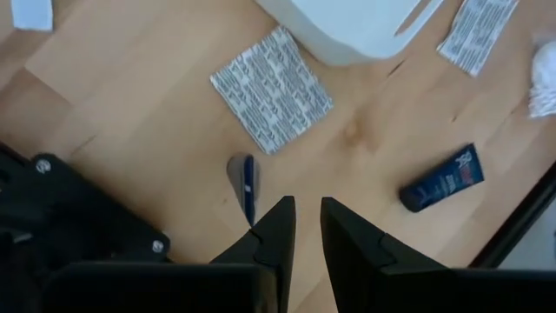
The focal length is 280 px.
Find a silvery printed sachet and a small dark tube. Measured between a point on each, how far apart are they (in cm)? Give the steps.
Silvery printed sachet: pixel (271, 89), depth ≈ 25.9 cm
Small dark tube: pixel (245, 184), depth ≈ 26.1 cm
Gap in the image plane ≈ 9.1 cm
Depth gap = 26.1 - 25.9 = 0.2 cm
Total distance = sqrt(gap in the image plane^2 + depth gap^2) = sqrt(9.1^2 + 0.2^2) = 9.1 cm
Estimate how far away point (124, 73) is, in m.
0.24
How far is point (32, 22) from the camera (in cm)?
22.0
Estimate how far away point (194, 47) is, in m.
0.24
